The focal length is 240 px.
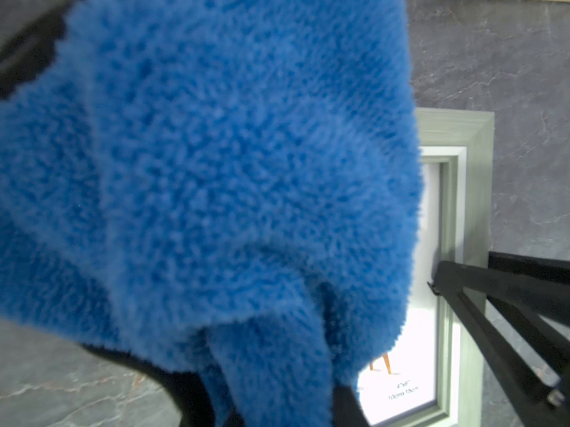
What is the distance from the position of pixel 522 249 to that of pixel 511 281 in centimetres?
10.3

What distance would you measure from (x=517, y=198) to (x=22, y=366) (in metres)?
0.287

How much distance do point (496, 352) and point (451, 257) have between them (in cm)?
4.8

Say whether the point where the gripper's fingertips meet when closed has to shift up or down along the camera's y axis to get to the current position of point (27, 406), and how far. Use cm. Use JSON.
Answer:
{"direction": "down", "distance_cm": 2.3}

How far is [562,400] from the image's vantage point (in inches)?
3.40

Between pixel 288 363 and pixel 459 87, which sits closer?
pixel 288 363

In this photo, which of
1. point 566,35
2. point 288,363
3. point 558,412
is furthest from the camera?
point 566,35

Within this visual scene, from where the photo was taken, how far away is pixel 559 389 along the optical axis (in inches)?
3.46

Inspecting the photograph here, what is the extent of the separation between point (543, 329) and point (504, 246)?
6.9cm

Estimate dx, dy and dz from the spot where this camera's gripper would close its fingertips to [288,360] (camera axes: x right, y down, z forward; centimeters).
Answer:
(0.1, -1.9, -4.3)

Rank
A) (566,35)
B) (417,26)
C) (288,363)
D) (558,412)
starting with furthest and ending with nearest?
(566,35) > (417,26) > (558,412) > (288,363)

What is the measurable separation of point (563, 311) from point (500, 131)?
0.114 meters

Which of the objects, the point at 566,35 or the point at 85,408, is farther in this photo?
the point at 566,35

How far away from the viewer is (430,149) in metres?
0.131

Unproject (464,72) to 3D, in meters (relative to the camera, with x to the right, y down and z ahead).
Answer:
(0.108, -0.080, 0.143)

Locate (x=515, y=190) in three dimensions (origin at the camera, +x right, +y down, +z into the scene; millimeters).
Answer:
(163, -15, 169)

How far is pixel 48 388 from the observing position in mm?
97

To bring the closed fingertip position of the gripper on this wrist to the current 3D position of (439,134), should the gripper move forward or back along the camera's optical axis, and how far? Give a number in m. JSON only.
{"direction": "forward", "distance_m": 0.037}

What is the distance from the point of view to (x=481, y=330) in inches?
4.34

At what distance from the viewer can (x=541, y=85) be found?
0.165 meters

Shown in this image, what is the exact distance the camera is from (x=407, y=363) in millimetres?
148

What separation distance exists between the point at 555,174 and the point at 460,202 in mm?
114

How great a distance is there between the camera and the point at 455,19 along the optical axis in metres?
0.137

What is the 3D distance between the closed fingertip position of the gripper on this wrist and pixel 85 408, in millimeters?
90

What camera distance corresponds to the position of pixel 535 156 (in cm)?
17.1

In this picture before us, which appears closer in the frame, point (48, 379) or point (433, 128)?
point (48, 379)

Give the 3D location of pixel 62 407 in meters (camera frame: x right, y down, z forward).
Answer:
(-0.093, 0.076, 0.100)
